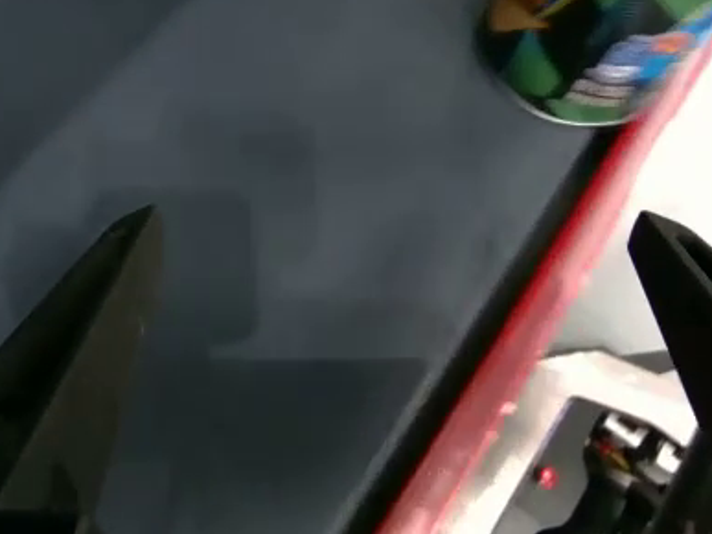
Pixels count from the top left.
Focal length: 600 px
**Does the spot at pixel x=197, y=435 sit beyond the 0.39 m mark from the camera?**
No.

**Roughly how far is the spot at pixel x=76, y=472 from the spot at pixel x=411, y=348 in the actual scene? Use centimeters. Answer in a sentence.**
The vector from the spot at pixel x=76, y=472 to the spot at pixel x=411, y=348 has a length of 10.0 cm.

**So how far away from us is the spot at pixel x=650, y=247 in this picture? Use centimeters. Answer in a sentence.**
Along the camera's viewing axis, the spot at pixel x=650, y=247 is 12.2 cm out.

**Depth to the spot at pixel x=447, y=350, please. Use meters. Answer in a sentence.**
From where the picture was taken, the spot at pixel x=447, y=350 is about 0.170 m away.

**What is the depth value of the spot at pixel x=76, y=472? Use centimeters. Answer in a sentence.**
Looking through the camera, the spot at pixel x=76, y=472 is about 8.6 cm away.

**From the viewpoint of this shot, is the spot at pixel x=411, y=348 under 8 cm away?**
No.

